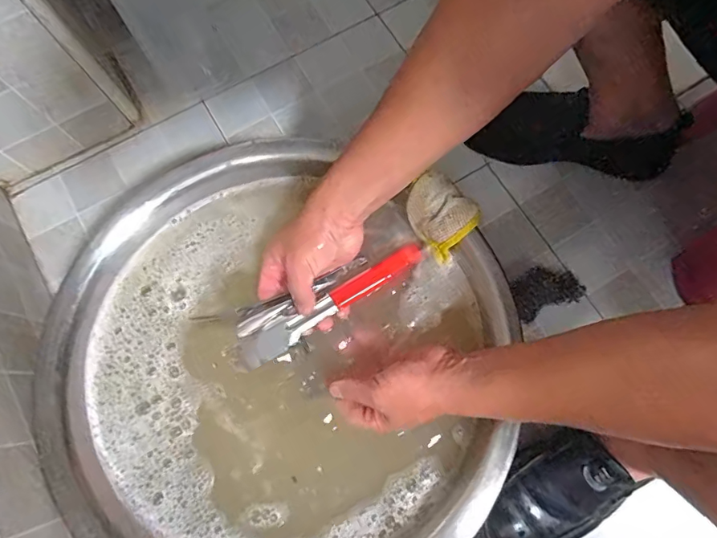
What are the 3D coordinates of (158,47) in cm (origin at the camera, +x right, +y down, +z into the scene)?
(-30.2, -33.6, 73.2)

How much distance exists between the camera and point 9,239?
594mm

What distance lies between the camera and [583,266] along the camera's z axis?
625mm

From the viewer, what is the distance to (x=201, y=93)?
0.702m

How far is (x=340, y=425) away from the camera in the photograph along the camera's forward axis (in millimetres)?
482

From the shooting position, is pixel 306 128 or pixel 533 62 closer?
pixel 533 62

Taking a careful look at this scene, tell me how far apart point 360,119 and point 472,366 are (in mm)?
438

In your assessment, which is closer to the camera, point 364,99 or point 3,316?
point 3,316

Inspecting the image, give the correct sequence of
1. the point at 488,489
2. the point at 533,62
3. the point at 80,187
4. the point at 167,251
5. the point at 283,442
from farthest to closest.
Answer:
the point at 80,187 > the point at 167,251 > the point at 283,442 > the point at 488,489 > the point at 533,62

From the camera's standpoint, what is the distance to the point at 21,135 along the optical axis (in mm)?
603

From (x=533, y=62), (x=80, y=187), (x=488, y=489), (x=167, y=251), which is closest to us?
(x=533, y=62)

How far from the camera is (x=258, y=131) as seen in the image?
68.5 cm

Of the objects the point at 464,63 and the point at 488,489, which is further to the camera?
the point at 488,489

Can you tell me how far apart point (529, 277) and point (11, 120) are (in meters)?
0.664

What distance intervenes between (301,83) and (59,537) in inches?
23.95

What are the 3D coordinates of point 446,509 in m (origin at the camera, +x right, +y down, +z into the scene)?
(0.082, 0.226, 0.445)

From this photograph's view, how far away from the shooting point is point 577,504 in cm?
49.5

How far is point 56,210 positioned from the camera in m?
0.671

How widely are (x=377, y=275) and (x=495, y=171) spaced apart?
268 mm

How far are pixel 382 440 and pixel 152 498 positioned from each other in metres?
0.228

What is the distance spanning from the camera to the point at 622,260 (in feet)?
2.031

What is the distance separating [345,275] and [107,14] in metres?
0.513

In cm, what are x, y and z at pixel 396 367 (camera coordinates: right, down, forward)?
(3.6, 9.2, 44.3)
